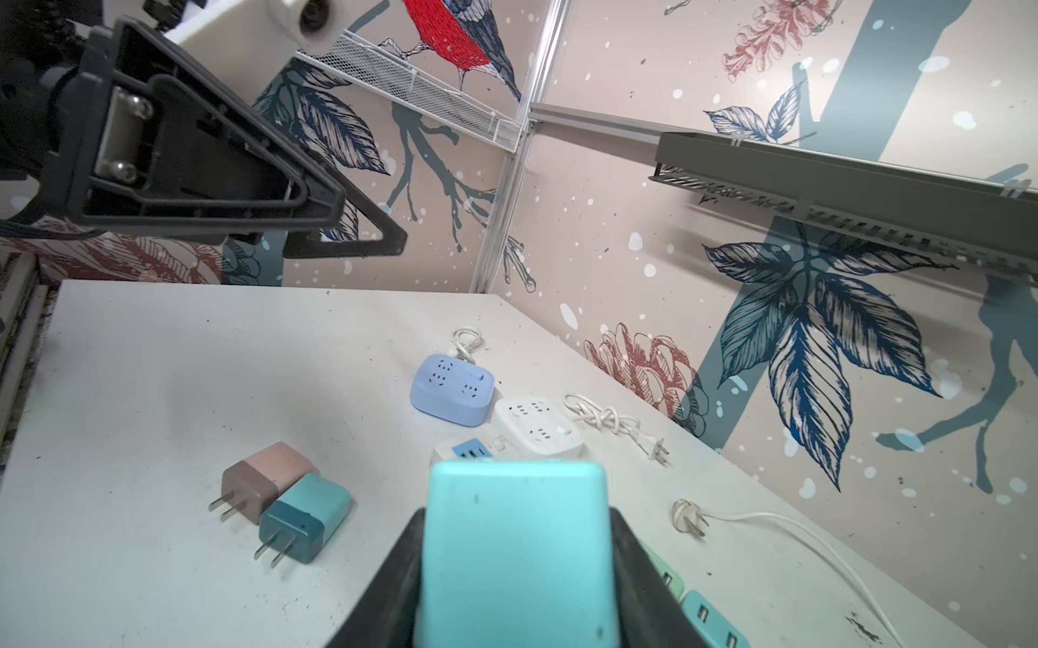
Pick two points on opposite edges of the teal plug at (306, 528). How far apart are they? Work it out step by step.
True span ≈ 4.5 cm
Opposite edges: (272, 504), (326, 543)
Span in pixels = √((326 − 272)² + (543 − 504)²) = 67 px
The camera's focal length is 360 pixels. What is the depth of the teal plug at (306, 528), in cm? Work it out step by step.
Depth = focal length × true span / span in pixels = 360 × 4.5 / 67 = 24.2 cm
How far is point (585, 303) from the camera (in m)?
0.78
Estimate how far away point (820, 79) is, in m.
0.52
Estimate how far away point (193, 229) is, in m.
0.13
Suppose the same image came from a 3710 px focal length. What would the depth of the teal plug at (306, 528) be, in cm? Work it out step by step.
Depth = focal length × true span / span in pixels = 3710 × 4.5 / 67 = 249.2 cm
